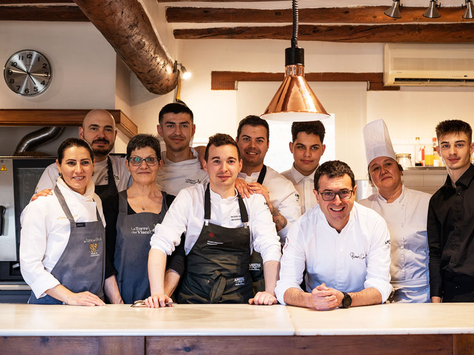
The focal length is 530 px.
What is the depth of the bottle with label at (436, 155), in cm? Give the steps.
Opposite edges: (435, 137), (437, 166)
Actual size ≈ 28.6 cm
Apparent size = √((437 - 435)² + (166 - 137)²) = 29 px
Depth = focal length · actual size / apparent size = 530 · 28.6 / 29 = 522.7 cm
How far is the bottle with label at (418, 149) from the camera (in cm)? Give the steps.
Opposite edges: (419, 137), (418, 166)
Actual size ≈ 28.9 cm
Apparent size = √((419 - 418)² + (166 - 137)²) = 29 px
Depth = focal length · actual size / apparent size = 530 · 28.9 / 29 = 528.2 cm
